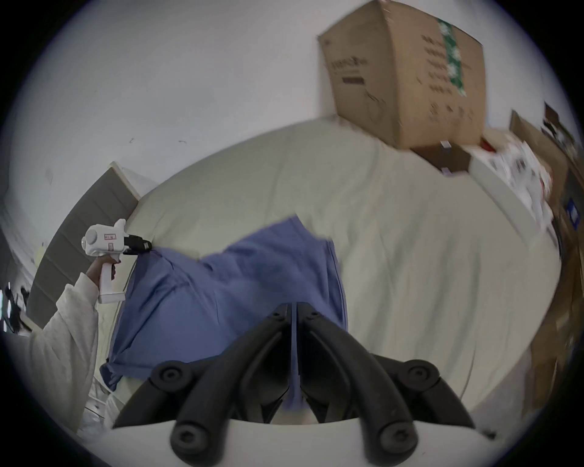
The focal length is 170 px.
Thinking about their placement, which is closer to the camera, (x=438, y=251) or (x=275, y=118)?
(x=438, y=251)

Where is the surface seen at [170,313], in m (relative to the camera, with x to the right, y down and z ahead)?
(-0.241, 0.159, 0.264)

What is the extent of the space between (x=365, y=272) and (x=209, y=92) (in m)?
1.058

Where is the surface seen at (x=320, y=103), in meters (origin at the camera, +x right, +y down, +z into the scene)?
(0.161, -0.734, 0.789)

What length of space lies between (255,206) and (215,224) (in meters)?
0.113

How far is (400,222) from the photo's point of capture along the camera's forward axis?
27.4cm

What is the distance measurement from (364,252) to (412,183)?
0.761 ft

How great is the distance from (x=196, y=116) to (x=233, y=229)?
83.8cm

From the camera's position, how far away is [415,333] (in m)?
0.161

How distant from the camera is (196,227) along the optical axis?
0.425 meters

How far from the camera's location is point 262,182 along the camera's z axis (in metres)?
0.475

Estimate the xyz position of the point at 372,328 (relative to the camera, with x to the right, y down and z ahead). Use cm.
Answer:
(10.4, 12.2, 18.5)

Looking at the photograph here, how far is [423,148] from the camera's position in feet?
1.364

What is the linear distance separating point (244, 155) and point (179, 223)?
400 mm

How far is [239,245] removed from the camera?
0.323 meters

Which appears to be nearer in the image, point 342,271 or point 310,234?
point 342,271

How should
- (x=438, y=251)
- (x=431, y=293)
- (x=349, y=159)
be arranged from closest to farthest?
(x=431, y=293)
(x=438, y=251)
(x=349, y=159)

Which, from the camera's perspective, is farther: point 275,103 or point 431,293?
point 275,103

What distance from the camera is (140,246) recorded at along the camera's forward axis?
392mm

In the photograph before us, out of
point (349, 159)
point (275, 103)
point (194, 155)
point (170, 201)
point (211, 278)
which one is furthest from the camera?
point (194, 155)

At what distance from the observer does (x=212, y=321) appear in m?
0.238

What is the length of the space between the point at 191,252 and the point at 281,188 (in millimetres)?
272

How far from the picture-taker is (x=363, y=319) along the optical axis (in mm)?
197
